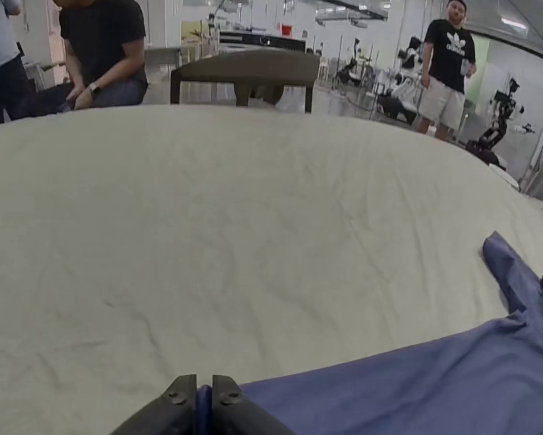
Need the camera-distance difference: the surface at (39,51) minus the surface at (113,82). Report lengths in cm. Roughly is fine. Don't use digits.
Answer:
Two hundred sixty-seven centimetres
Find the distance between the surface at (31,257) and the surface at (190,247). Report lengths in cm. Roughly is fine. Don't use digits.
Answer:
Eighteen centimetres
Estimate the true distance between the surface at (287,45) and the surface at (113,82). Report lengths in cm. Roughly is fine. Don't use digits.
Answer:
One hundred eighteen centimetres
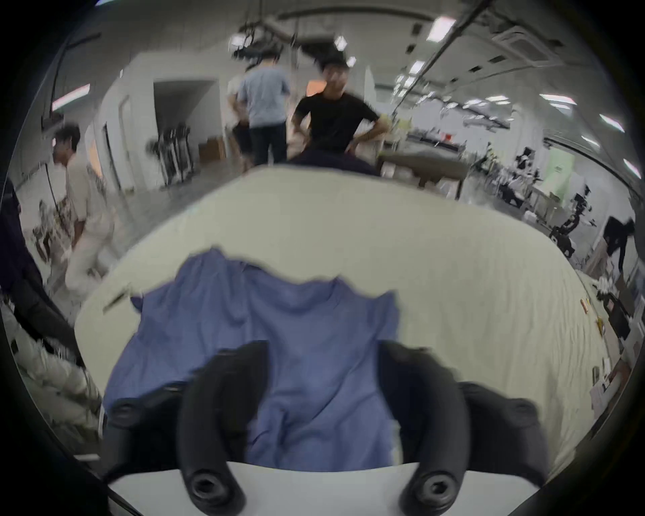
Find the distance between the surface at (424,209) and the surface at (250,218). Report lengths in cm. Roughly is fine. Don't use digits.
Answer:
Sixty-two centimetres
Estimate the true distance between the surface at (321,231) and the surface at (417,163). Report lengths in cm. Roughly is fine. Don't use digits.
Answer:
Eighty-six centimetres
